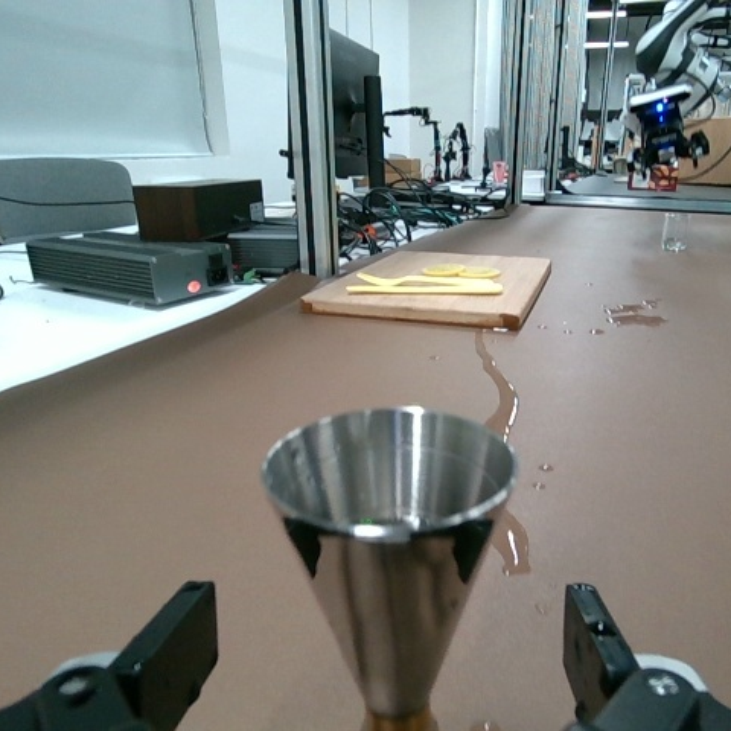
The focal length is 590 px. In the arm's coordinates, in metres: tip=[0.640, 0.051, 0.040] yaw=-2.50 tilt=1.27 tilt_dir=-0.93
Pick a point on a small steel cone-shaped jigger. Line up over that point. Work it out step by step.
Small steel cone-shaped jigger: pixel (389, 495)
Spot straight below the gripper: (399, 725)
Gap right in the image: about 0.002 m
Gap up in the image: about -0.022 m, after correcting for the viewing angle (in raw pixels, the point is above the landing spot)
Image right, in the arm's axes = (cos(yaw), sin(yaw)) = (cos(-2.50), sin(-2.50)) = (-0.801, -0.598)
Image up, in the arm's axes = (-sin(yaw), cos(yaw)) = (0.598, -0.801)
Move = gap right * image right + gap up * image up = 0.002 * (-0.801, -0.598) + (-0.022) * (0.598, -0.801) = (-0.015, 0.016) m
New position = tip + move = (0.640, 0.051) + (-0.015, 0.016) = (0.625, 0.067) m
Length of the move = sqrt((-0.015)^2 + 0.016^2) = 0.022 m
Lined up to begin with (within 0.02 m)? 0.022 >= 0.02, so no
